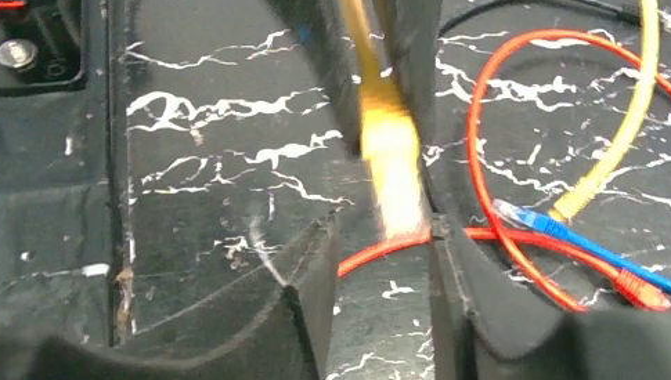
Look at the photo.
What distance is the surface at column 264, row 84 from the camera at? 37.5 cm
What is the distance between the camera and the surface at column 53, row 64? 36.7 cm
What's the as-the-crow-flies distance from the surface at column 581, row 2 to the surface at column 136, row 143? 32.8 cm
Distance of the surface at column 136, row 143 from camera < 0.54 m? Yes
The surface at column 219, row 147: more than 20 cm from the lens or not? Yes
